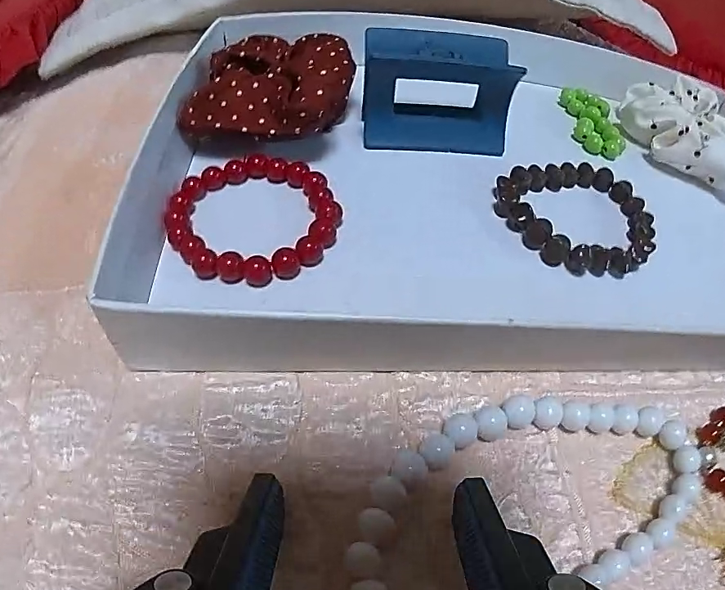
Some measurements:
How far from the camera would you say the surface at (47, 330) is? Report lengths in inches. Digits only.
5.8
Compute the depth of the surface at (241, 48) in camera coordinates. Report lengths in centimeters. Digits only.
21.2
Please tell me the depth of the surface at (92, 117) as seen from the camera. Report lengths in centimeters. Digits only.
23.4
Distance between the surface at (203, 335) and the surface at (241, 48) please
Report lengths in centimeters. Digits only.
15.3
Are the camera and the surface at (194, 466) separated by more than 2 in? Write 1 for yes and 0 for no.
1
